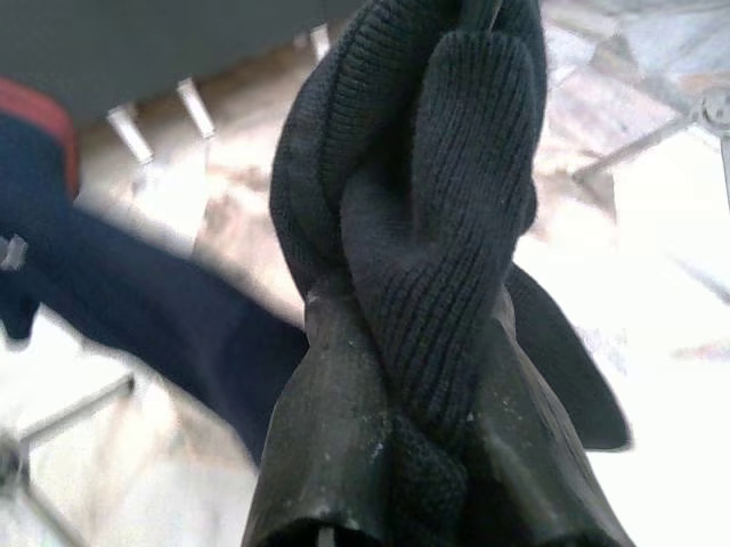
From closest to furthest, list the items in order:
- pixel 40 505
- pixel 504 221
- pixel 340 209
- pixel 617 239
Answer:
1. pixel 504 221
2. pixel 340 209
3. pixel 40 505
4. pixel 617 239

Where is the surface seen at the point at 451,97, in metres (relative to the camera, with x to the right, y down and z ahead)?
(0.011, -0.024, 0.060)

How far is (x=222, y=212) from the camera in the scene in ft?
3.727

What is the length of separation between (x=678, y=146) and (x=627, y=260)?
36.2 cm

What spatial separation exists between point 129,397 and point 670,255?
1.084 metres

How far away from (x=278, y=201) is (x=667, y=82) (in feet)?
4.647

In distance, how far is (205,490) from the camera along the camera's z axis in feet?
2.525

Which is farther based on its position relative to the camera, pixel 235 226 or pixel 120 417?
pixel 235 226

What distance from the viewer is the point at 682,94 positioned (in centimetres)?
112.8

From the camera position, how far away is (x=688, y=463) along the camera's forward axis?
0.690 m

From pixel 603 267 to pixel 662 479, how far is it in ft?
1.266

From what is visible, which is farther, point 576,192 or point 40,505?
point 576,192

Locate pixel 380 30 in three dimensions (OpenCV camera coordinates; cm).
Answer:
(0.2, -3.6, 6.6)

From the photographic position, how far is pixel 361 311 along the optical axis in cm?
6.7

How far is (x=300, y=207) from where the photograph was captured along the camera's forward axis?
0.085 meters

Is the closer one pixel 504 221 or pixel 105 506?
pixel 504 221

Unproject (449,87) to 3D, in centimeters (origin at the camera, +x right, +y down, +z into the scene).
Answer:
(1.1, -2.5, 6.1)

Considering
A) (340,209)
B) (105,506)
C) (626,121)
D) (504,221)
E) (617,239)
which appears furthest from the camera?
(626,121)

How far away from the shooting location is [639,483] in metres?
0.684

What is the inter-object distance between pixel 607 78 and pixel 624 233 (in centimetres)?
53.0

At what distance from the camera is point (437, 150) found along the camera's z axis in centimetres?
6.0

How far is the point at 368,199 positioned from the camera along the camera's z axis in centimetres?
7.3

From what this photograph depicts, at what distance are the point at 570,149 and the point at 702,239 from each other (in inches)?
13.47
